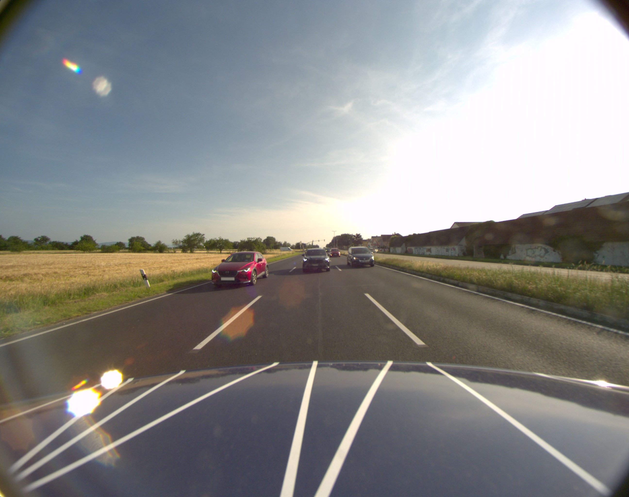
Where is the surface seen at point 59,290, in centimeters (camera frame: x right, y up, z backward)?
(-1122, -173, -967)

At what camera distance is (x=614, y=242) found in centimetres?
2125

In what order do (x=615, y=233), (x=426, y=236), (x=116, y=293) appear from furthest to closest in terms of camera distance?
1. (x=426, y=236)
2. (x=615, y=233)
3. (x=116, y=293)

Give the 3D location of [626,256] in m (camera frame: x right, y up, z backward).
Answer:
(28.80, -0.54, -20.47)

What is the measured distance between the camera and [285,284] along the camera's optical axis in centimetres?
1070

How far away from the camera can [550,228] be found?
93.4ft

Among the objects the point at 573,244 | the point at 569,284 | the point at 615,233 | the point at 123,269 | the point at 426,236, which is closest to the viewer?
the point at 569,284

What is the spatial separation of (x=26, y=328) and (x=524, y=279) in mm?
13273

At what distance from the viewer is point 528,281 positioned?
6.77 m

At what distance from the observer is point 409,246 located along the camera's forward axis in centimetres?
7223

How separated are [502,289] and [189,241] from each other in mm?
75402

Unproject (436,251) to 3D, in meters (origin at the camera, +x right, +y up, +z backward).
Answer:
(30.00, -0.14, -54.65)

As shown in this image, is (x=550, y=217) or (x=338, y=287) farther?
(x=550, y=217)

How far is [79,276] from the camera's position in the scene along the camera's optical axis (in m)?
15.3

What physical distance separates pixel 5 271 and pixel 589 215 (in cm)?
5508

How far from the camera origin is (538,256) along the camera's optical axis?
28.8 m

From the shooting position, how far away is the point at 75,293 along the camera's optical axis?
907 centimetres

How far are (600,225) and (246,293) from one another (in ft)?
118

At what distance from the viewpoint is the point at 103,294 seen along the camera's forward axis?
9789 millimetres

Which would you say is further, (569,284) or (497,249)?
(497,249)

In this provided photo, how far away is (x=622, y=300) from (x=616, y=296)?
10.7 inches

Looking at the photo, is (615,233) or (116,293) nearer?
(116,293)

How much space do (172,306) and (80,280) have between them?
1185 centimetres
